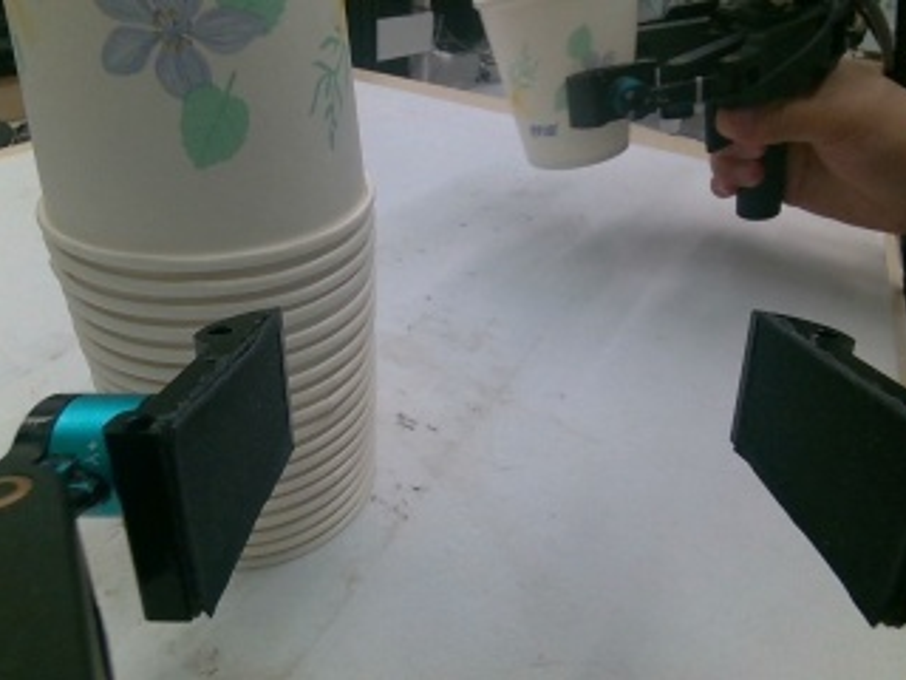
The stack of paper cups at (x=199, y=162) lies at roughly 10.9 centimeters from the camera.
